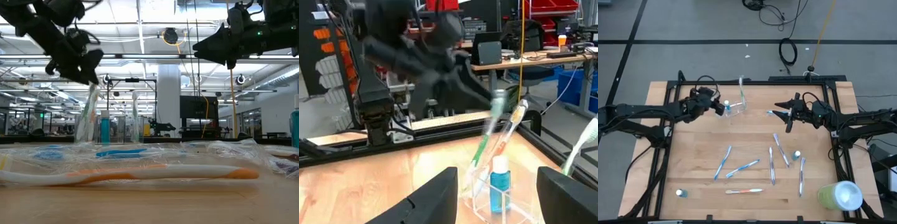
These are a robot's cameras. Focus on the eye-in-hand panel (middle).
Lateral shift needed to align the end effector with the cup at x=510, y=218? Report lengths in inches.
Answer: I'd say 1.9 inches right.
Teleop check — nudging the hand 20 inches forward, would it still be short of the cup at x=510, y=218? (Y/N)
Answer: N
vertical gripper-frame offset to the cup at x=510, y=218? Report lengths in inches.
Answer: I'd say 8.4 inches down.
